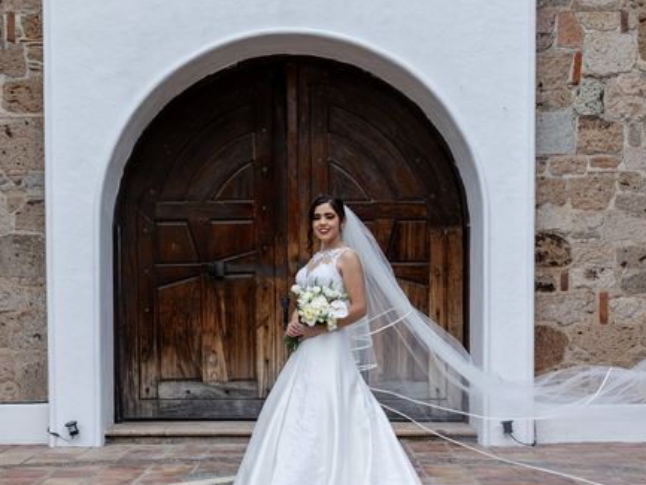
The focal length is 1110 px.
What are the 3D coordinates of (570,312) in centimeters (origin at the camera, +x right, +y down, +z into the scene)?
(176, 50, 797)

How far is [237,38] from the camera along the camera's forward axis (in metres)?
7.68

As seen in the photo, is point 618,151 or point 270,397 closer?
point 270,397

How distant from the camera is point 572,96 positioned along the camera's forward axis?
26.0 feet

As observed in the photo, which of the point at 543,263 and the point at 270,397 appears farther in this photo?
the point at 543,263

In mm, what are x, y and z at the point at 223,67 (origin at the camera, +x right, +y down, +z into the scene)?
(-726, -1269, 8057)

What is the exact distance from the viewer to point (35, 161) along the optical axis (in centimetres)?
787

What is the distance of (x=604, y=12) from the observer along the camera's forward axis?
7907 mm

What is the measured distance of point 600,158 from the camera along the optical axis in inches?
312

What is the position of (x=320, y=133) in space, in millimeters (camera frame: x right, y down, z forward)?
(-22, -804, 8203)

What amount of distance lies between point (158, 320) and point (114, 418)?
782 mm

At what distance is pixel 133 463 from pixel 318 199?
7.87 feet

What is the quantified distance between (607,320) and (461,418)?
1301mm

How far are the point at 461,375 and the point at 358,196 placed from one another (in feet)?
7.19

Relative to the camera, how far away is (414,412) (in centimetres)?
831

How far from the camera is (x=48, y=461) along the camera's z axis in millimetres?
7261

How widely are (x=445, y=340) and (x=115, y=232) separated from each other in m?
2.88

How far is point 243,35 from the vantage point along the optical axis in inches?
302

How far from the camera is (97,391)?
25.3ft

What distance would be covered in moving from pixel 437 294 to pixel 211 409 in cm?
188
